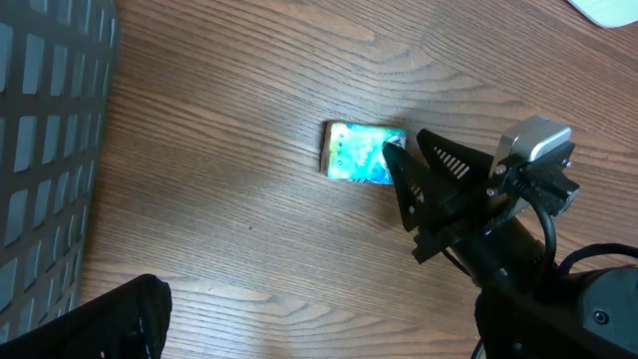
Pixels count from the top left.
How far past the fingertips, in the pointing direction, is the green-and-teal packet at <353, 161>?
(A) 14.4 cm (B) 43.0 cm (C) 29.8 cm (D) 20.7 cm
(D)
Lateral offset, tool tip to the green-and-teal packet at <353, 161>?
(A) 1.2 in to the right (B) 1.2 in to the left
(A)
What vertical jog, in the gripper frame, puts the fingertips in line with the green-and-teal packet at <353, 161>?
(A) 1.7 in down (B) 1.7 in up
(A)
